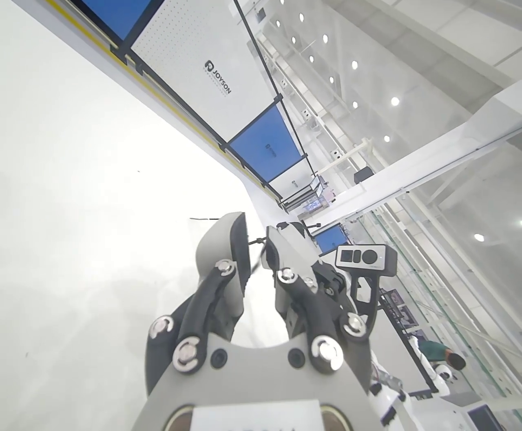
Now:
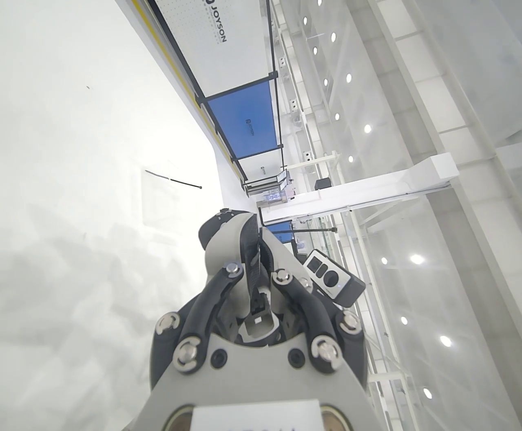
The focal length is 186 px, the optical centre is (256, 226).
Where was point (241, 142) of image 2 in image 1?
[267, 167]
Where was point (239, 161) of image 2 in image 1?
[270, 183]
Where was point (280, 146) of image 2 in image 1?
[304, 155]
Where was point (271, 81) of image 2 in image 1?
[278, 103]
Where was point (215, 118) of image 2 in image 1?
[239, 156]
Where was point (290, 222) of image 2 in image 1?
[339, 225]
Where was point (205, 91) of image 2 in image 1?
[225, 137]
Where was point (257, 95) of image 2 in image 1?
[269, 121]
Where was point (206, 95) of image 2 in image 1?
[227, 140]
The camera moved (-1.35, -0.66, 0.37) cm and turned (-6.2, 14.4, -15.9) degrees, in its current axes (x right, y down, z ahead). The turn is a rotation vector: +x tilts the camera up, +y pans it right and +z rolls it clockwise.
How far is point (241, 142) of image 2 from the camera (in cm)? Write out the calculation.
In image 1: (267, 167)
Lens distortion: small
With the camera's turn undone = (267, 167) rotated by (6.2, -14.4, 15.9) degrees = (239, 143)
Shift in x = 239 − 241 = -2 px, too small to triangulate
Depth ≈ 297.4 cm
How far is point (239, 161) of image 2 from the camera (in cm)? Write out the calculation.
In image 1: (270, 183)
Lens distortion: small
With the camera's turn undone = (270, 183) rotated by (6.2, -14.4, 15.9) degrees = (238, 160)
Shift in x = 238 − 239 = -1 px, too small to triangulate
Depth ≈ 336.9 cm
